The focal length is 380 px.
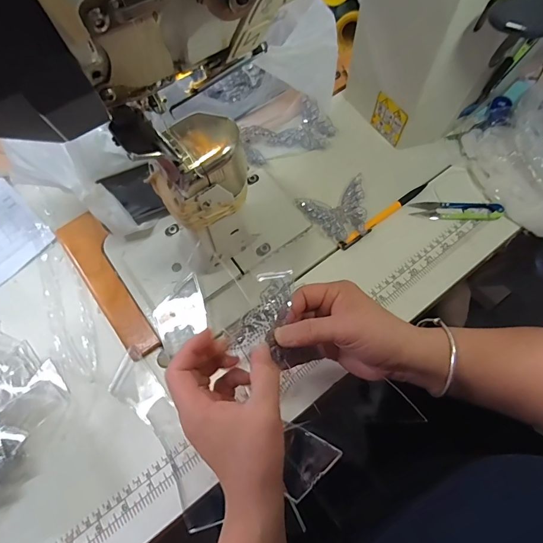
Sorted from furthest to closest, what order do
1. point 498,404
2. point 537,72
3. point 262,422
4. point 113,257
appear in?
point 537,72
point 113,257
point 498,404
point 262,422

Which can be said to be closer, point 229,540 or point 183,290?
point 229,540

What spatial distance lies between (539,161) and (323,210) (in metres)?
0.236

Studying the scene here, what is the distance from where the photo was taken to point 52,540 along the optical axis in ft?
1.161

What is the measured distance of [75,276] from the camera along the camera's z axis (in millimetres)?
466

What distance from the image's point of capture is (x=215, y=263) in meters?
0.421

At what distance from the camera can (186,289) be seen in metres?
0.418

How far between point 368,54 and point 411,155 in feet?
0.447

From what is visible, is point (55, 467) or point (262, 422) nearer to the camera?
point (262, 422)

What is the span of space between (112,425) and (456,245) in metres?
0.411

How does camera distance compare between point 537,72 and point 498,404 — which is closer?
point 498,404

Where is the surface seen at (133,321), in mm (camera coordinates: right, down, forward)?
(-149, 54, 425)

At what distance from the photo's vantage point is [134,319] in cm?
42.6

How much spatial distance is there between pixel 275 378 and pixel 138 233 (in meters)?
0.262

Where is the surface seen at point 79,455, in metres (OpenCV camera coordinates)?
(-0.181, 0.174, 0.381)

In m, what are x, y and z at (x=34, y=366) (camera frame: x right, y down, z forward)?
(-0.249, 0.099, 0.420)

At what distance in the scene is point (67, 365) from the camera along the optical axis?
41.9 cm

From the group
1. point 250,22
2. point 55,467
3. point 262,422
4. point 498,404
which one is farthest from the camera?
point 55,467

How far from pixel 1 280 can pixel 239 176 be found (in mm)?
345

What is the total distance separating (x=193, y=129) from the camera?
0.285 meters

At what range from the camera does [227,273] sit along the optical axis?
0.427 metres

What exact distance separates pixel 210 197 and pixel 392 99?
0.266 metres

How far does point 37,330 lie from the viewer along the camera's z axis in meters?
0.443
